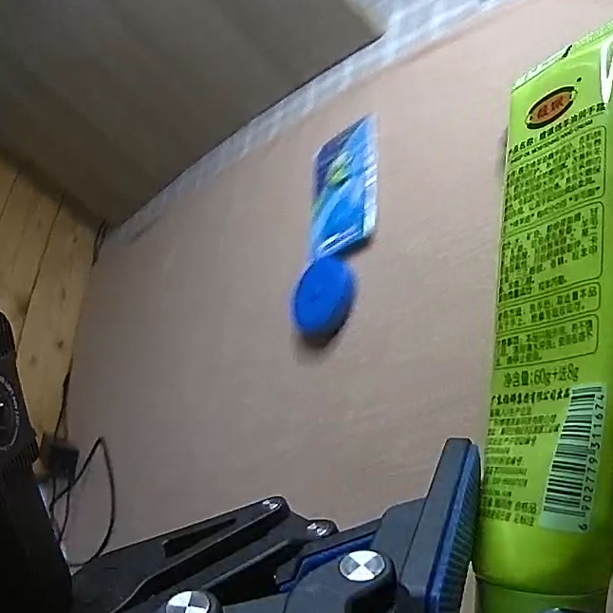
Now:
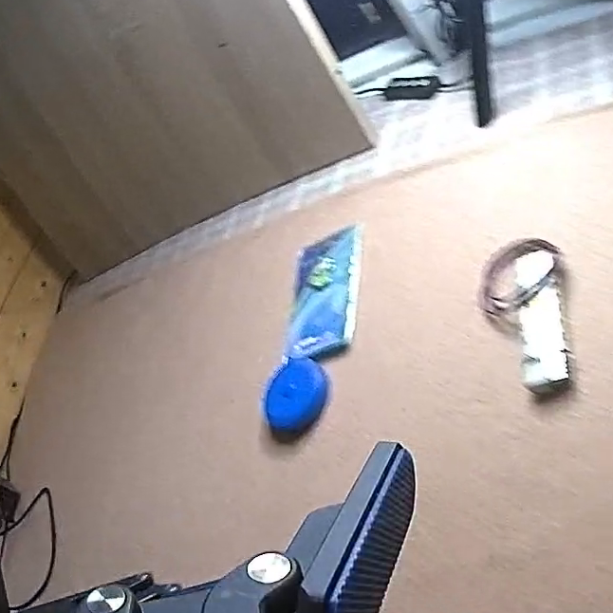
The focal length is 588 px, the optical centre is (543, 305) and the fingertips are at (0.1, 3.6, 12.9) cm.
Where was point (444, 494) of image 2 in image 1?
[479, 376]
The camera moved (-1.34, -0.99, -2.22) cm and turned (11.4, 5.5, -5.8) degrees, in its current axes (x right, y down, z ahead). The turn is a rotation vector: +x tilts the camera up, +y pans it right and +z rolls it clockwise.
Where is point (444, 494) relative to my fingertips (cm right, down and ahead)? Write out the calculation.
In image 1: (479, 376)
Lens distortion: too large to triangulate
Depth by eye ≈ 28.4 cm
Right of the camera ≈ -5.0 cm
Down from the camera ≈ 9.5 cm
Offset = (right, down, depth) - fingertips = (-5.0, 9.5, 28.4) - (0.1, 3.6, 12.9) = (-5.1, 5.9, 15.5) cm
Between the fingers? no
